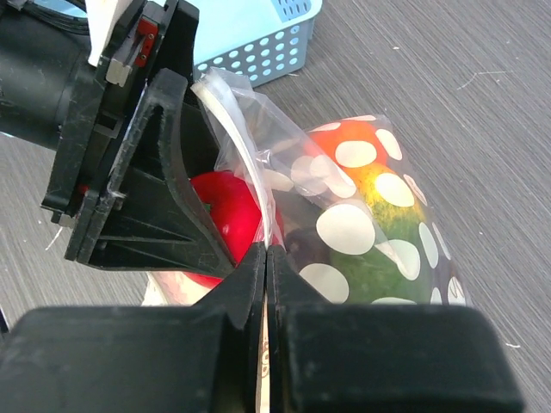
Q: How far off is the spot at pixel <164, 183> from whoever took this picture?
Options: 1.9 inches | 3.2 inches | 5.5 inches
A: 5.5 inches
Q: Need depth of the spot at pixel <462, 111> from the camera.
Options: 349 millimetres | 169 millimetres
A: 349 millimetres
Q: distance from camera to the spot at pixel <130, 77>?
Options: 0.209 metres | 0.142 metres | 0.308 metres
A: 0.142 metres
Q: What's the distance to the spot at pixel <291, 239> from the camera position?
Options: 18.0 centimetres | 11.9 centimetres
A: 18.0 centimetres
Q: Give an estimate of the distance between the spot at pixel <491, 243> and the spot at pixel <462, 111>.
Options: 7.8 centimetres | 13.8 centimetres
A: 13.8 centimetres
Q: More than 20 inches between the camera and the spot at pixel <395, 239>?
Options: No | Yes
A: No
